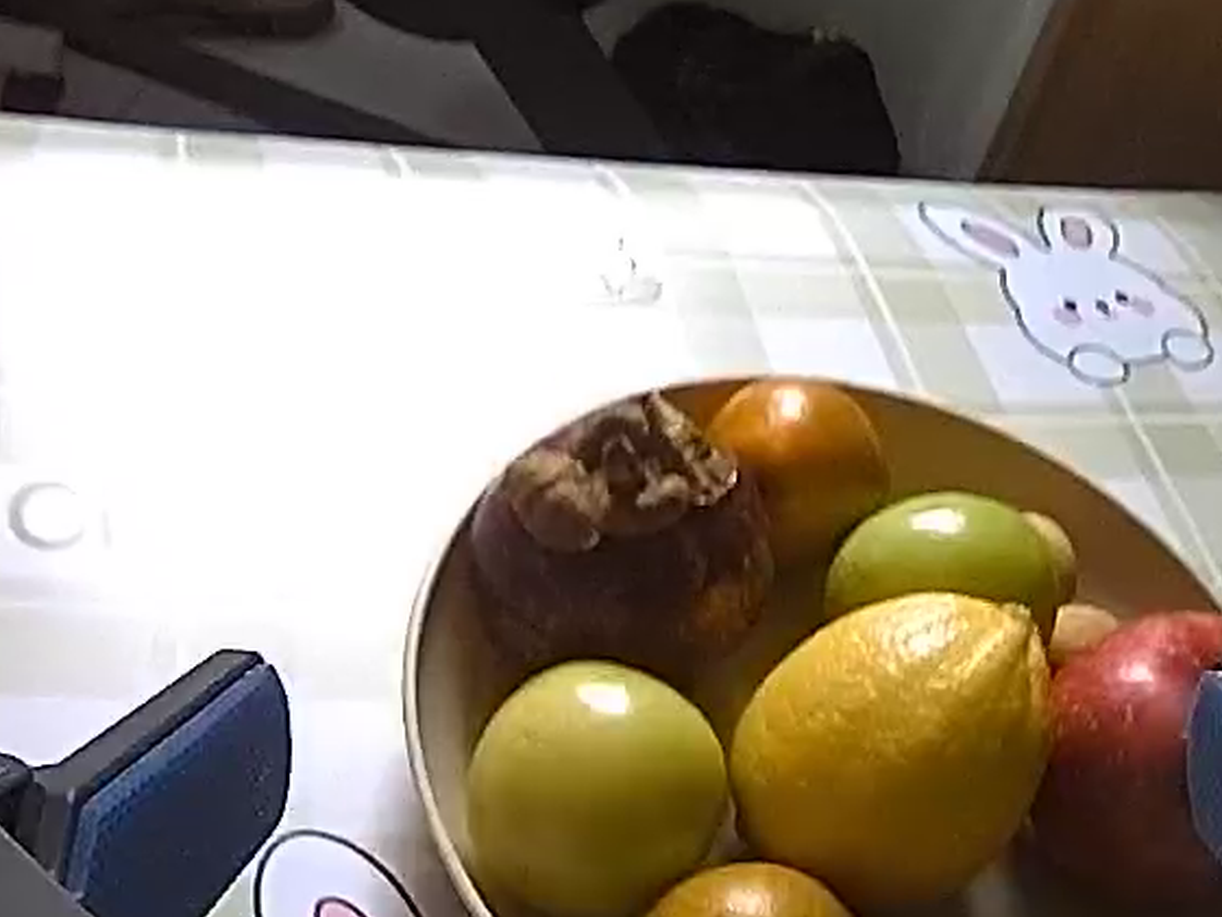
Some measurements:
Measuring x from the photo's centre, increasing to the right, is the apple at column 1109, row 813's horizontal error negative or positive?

positive

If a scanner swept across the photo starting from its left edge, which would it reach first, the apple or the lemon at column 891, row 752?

the lemon

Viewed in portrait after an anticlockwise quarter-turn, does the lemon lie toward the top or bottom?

top

